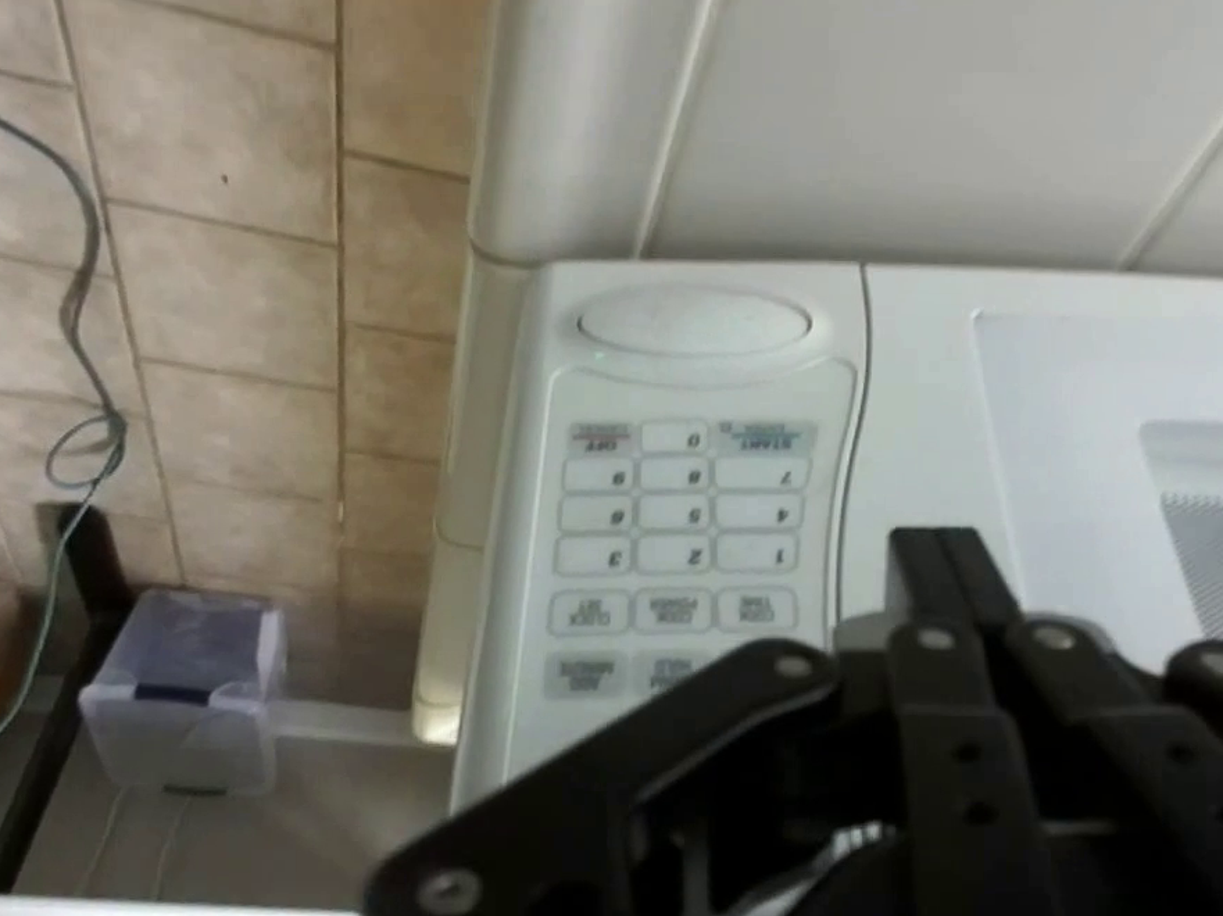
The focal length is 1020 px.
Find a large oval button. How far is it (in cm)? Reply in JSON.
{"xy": [696, 321], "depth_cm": 28.2}
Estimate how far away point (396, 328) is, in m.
1.56
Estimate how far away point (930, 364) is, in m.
0.28
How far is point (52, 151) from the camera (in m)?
1.32
